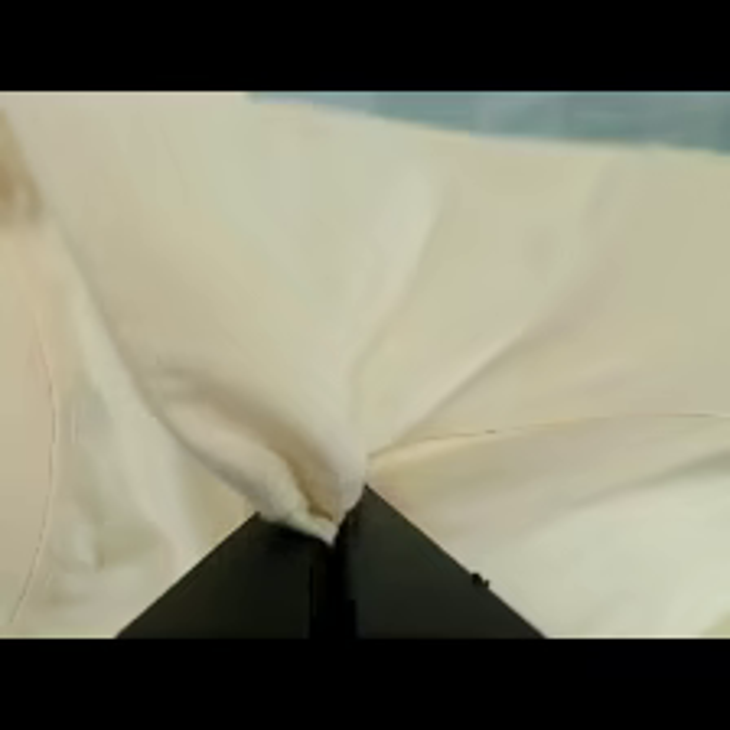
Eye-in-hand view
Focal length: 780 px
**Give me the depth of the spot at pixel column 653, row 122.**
28.7 cm

